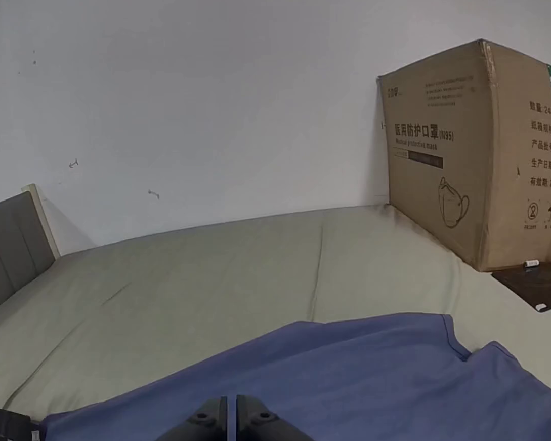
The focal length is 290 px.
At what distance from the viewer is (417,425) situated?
0.774 ft

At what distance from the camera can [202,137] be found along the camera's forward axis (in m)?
1.041

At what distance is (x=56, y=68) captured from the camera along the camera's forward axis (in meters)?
0.897

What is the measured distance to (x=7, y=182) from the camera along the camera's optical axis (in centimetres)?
100.0

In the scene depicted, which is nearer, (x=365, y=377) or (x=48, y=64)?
(x=365, y=377)

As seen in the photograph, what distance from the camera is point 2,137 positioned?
939 mm

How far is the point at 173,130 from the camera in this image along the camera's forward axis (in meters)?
1.025

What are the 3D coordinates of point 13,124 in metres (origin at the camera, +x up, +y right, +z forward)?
(0.540, -1.177, 0.933)

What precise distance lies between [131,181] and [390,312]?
1.037 meters

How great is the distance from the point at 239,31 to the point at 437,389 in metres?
1.155

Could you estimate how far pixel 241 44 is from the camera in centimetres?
95.0

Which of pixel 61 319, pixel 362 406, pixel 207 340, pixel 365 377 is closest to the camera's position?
pixel 362 406

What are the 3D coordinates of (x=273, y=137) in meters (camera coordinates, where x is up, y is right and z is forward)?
(0.310, 0.001, 1.056)

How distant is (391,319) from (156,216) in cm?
98.6

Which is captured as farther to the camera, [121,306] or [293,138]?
[293,138]

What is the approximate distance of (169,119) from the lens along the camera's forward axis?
1.012 meters

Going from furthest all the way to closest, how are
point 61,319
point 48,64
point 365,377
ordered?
point 48,64, point 61,319, point 365,377

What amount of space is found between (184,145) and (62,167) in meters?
0.574

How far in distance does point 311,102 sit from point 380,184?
41.2cm

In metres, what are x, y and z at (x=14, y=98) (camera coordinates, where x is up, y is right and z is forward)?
(0.664, -1.151, 0.898)

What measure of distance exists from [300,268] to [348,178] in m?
0.585

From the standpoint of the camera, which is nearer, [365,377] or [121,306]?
[365,377]

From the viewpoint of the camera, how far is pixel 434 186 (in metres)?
0.754
